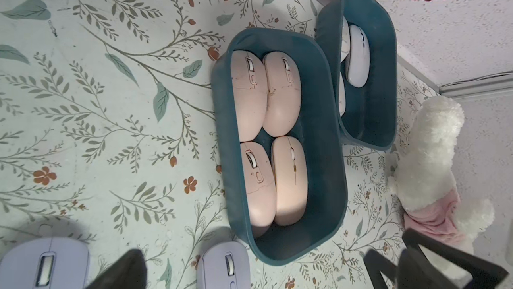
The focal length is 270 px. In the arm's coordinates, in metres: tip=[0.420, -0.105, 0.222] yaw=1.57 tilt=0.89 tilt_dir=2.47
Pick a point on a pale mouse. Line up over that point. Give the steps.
Pale mouse: pixel (284, 84)
Where the gripper would land: (142, 200)
Offset right in the picture ≈ 0.160 m
Offset up in the picture ≈ 0.133 m
Picture right, in the arm's axes = (cos(yaw), sin(yaw)) = (cos(1.57), sin(1.57)) = (0.001, 1.000)
Picture up, in the arm's axes = (-sin(yaw), cos(yaw)) = (-1.000, 0.001)
Move = offset right * picture right + offset up * picture up = 0.160 * (0.001, 1.000) + 0.133 * (-1.000, 0.001) = (-0.133, 0.160) m
New position = tip + move = (0.420, -0.105) + (-0.133, 0.160) = (0.287, 0.055) m
Length of the move = sqrt((-0.133)^2 + 0.160^2) = 0.208 m
Lined up already (within 0.02 m)? 0.208 >= 0.02, so no
